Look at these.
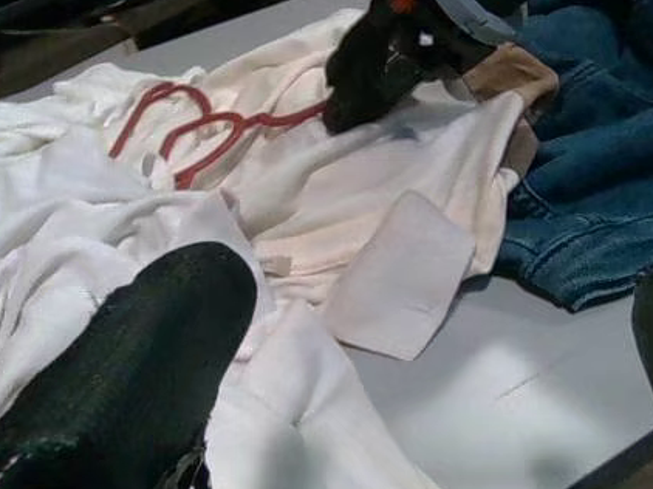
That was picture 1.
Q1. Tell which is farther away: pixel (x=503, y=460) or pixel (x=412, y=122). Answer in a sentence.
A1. Pixel (x=412, y=122) is further.

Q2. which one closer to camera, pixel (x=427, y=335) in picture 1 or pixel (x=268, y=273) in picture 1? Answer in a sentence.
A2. Pixel (x=427, y=335) in picture 1 is the nearer one.

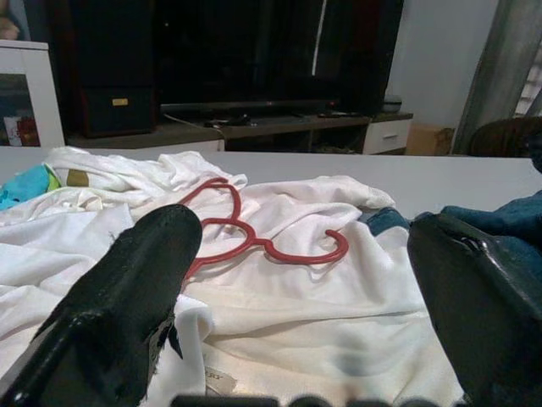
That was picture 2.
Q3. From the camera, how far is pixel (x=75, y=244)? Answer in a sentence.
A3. Its depth is about 0.217 m.

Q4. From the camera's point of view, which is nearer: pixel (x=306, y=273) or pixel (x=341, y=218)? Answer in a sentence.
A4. Pixel (x=306, y=273) is closer to the camera.

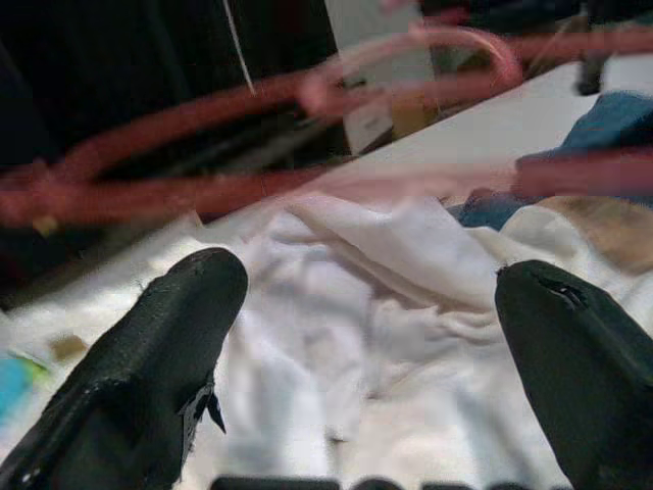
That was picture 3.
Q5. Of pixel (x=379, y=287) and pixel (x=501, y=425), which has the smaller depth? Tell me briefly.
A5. Going with pixel (x=501, y=425).

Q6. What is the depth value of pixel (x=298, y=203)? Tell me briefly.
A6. About 0.202 m from the camera.

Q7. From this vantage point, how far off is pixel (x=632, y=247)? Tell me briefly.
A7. Looks like 0.219 m.

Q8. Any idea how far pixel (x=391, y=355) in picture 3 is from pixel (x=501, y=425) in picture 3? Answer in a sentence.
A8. They're about 0.069 m apart.

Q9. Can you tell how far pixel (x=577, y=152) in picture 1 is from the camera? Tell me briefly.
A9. Roughly 0.298 m.

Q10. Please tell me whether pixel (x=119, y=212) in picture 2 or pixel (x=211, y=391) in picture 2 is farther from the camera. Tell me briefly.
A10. Pixel (x=119, y=212) in picture 2, by depth.

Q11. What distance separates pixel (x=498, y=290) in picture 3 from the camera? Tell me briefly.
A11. Depth: 0.104 m.

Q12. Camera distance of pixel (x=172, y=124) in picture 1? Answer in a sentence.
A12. Pixel (x=172, y=124) in picture 1 sits about 0.494 m away.

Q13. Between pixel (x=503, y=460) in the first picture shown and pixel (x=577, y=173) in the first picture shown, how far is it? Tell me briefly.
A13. Roughly 0.149 m.

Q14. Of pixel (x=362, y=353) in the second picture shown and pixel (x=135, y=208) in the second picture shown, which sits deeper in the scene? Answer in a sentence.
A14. It would be pixel (x=135, y=208) in the second picture shown.

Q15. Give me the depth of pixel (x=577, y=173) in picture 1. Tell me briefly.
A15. About 0.295 m.

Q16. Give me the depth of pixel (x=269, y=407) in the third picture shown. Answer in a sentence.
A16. I'd estimate 0.178 m.

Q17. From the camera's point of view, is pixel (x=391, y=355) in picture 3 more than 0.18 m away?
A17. Yes.

